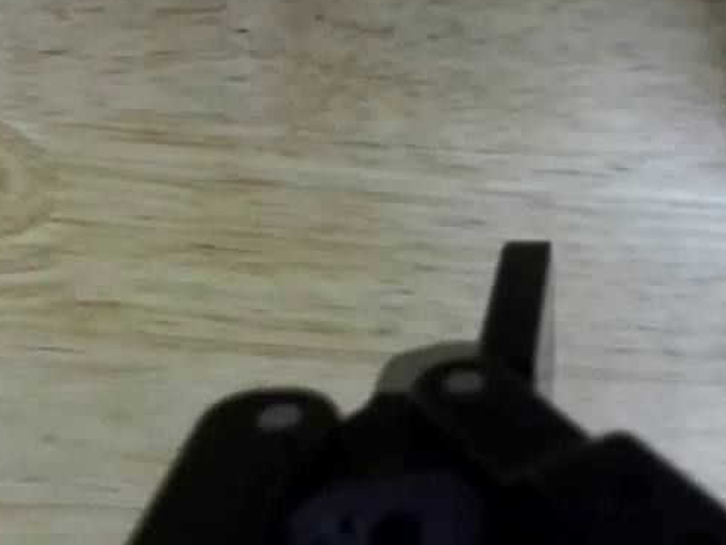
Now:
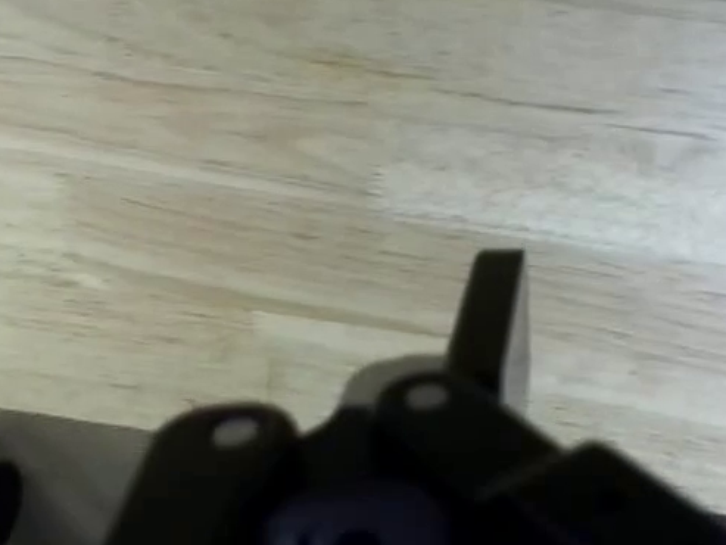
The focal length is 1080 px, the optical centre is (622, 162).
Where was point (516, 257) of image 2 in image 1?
on the gripper
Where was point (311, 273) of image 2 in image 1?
out of view
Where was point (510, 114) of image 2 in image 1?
hidden
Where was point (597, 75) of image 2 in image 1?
hidden
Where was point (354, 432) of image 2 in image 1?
on the gripper
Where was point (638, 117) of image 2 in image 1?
hidden
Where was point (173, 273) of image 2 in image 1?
out of view
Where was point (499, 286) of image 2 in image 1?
on the gripper
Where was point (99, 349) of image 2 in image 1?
out of view
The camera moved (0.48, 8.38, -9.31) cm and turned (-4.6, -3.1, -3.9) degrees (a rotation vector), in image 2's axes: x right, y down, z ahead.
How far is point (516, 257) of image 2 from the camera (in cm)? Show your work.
Match in image 1: it moves with the camera, so can't triangulate
Estimated depth ≈ 14.9 cm
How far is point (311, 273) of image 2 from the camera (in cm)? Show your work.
Match in image 1: out of view, so can't triangulate
Estimated depth ≈ 42.5 cm
